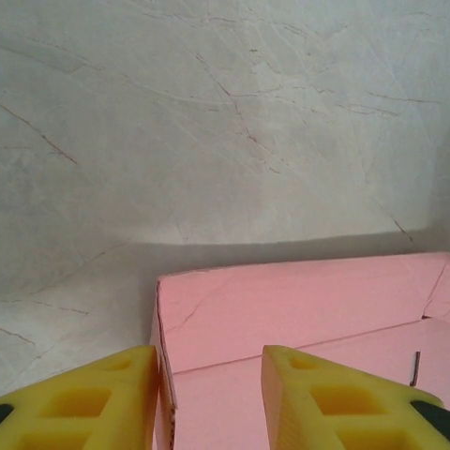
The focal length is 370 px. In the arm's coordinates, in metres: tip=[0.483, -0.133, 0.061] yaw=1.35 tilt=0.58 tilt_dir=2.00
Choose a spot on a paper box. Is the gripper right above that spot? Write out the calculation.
Paper box: at (306, 310)
Spot straight below the gripper: (160, 320)
Gap right in the picture: about 0.062 m
Gap up in the picture: about -0.008 m (as if seen from straight overhead; perspective puts the point's pixel above the landing spot)
Picture right, in the arm's axes = (cos(yaw), sin(yaw)) = (cos(1.35), sin(1.35)) = (0.219, 0.976)
Picture up, in the arm's axes = (-sin(yaw), cos(yaw)) = (-0.976, 0.219)
Move = gap right * picture right + gap up * picture up = 0.062 * (0.219, 0.976) + (-0.008) * (-0.976, 0.219) = (0.021, 0.059) m
New position = tip + move = (0.483, -0.133) + (0.021, 0.059) = (0.504, -0.074) m
Length of the move = sqrt(0.021^2 + 0.059^2) = 0.063 m
Lined up (within 0.02 m)? 0.063 >= 0.02, so no
